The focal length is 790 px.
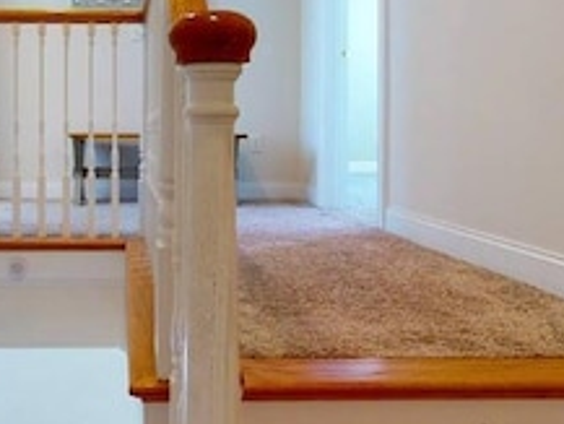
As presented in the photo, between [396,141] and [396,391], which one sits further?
[396,141]

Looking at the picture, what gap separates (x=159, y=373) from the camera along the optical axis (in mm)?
1347

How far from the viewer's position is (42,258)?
291 centimetres

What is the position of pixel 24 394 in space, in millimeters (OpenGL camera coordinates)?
(-1900, -1341, -5695)

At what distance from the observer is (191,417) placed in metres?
1.00

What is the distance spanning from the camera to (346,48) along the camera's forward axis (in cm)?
438

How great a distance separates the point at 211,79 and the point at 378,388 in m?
0.74

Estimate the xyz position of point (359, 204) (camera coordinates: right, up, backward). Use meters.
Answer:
(0.38, 0.05, -4.31)

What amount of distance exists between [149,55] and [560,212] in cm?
115

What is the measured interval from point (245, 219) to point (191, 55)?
289 centimetres

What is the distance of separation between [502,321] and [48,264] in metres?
1.68

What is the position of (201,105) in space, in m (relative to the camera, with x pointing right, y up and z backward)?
(-0.10, 0.13, -0.94)

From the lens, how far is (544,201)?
2308mm

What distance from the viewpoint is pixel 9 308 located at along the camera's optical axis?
2.92 metres

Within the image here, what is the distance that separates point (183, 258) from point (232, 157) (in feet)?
0.50

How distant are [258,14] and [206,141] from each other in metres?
4.12

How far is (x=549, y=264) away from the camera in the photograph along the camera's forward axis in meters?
2.29

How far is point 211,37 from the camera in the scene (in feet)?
3.00

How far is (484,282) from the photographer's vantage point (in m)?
2.40
